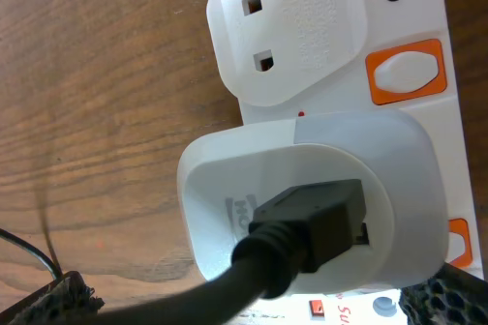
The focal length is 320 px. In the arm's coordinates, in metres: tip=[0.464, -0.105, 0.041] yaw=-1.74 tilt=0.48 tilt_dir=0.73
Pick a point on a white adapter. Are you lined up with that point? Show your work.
White adapter: at (248, 161)
Going straight down, the gripper lands at: (276, 236)
Offset right in the picture ≈ 0.007 m, ignoring height (the point only appears left of the landing spot because of the viewpoint)
Offset up in the picture ≈ 0.040 m
Picture right, in the arm's axes = (cos(yaw), sin(yaw)) = (cos(-1.74), sin(-1.74)) = (-0.168, -0.986)
Picture up, in the arm's axes = (-sin(yaw), cos(yaw)) = (0.986, -0.168)
Move = offset right × picture right + offset up × picture up = 0.007 × (-0.168, -0.986) + 0.040 × (0.986, -0.168) = (0.038, -0.014) m
Goal = tip + move = (0.464, -0.105) + (0.038, -0.014) = (0.502, -0.119) m
Length of the move = √(0.038² + (-0.014)²) = 0.040 m
Lined up (within 0.02 m)? 0.040 ≥ 0.02, so no
